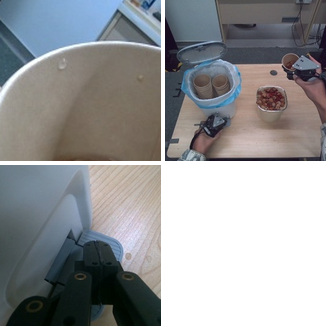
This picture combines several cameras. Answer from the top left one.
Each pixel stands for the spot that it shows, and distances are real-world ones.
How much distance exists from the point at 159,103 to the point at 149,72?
1.5 cm

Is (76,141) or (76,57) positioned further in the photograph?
(76,141)

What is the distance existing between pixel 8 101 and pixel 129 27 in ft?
4.670

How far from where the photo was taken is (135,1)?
4.739ft

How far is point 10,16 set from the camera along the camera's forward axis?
188.4 centimetres

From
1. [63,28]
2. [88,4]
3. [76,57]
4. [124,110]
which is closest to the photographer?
[76,57]

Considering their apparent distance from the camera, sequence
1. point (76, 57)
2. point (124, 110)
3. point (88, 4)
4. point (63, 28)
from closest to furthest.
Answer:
point (76, 57), point (124, 110), point (88, 4), point (63, 28)

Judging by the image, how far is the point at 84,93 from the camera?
0.115 meters

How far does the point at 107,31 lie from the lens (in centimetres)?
150.9

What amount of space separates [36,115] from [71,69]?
0.023m

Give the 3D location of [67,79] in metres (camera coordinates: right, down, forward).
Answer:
(-0.005, 0.000, 0.104)

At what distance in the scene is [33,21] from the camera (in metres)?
1.775

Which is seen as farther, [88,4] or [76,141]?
[88,4]

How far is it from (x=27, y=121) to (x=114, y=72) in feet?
0.141

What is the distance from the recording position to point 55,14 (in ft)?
5.462

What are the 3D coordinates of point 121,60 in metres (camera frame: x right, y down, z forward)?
(0.017, -0.008, 0.106)

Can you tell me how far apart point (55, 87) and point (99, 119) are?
0.118ft

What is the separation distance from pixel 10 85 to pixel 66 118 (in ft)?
0.134

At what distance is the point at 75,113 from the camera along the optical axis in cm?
11.8

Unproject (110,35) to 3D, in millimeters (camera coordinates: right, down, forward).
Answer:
(170, -255, 1517)

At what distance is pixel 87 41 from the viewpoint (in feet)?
5.199

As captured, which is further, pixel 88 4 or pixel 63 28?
pixel 63 28

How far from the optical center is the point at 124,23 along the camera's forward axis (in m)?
1.456
